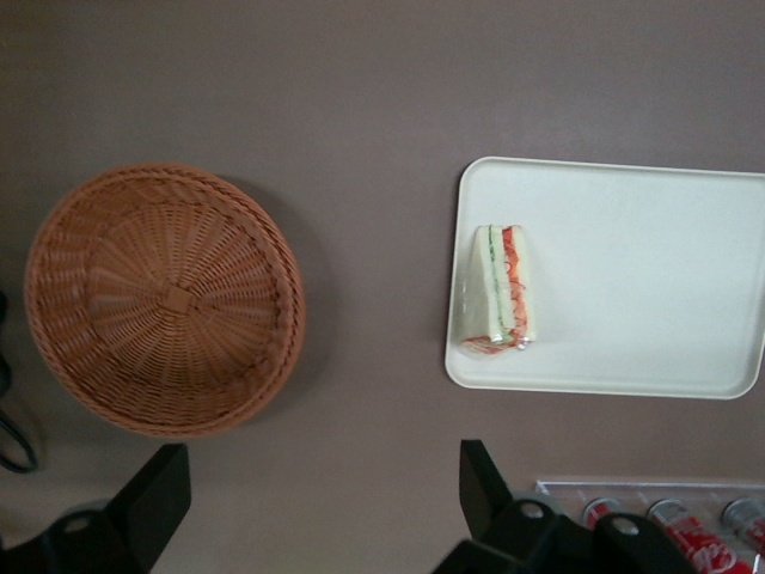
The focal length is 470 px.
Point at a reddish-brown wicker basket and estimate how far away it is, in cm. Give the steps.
Location: (165, 301)
Opposite edges: (26, 300), (304, 300)
Size in pixels = 304 − 26 = 278 px
Real size ≈ 28.9 cm
Depth = focal length × real size ÷ size in pixels = 470 × 28.9 ÷ 278 = 48.9 cm
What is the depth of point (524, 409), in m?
0.57
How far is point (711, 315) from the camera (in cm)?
54.7
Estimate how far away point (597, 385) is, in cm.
56.2
